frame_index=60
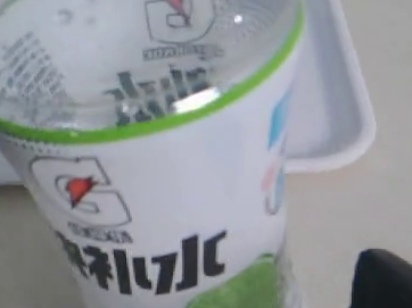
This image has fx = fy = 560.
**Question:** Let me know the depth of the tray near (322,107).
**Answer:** ~0.337m.

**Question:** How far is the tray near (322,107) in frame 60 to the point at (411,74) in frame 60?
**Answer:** ~0.065m.

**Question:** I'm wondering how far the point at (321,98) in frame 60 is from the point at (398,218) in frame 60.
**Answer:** ~0.090m.

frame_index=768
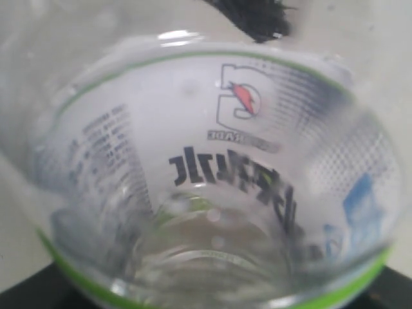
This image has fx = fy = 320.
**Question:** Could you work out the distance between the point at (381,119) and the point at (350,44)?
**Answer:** ~0.137m.

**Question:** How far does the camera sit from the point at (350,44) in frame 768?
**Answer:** ~0.402m.

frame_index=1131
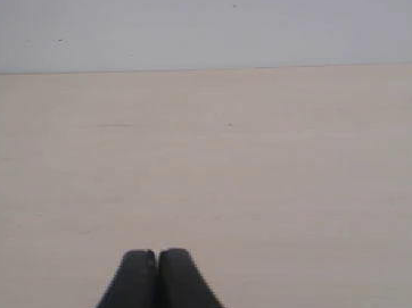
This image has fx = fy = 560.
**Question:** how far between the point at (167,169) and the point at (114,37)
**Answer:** ~0.247m.

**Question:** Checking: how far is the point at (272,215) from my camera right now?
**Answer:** ~0.498m.

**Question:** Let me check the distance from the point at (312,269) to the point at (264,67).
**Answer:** ~0.374m.

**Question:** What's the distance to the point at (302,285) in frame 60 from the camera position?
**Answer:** ~0.261m.

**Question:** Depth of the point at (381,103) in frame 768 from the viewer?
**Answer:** ~0.327m.

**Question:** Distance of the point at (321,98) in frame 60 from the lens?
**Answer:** ~0.342m.

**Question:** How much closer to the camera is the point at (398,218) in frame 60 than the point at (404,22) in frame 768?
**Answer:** 0.162m.

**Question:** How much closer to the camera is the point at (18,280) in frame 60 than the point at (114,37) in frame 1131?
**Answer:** 0.446m.

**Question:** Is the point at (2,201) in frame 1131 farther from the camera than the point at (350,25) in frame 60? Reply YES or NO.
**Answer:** YES.

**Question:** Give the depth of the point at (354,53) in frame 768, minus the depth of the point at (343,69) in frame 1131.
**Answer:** -0.368m.

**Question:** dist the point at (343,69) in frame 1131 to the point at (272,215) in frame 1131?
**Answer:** ~0.329m.

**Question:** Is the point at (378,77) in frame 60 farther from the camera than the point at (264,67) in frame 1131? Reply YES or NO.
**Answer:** NO.

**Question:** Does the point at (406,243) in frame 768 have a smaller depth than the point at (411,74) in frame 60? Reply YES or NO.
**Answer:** YES.

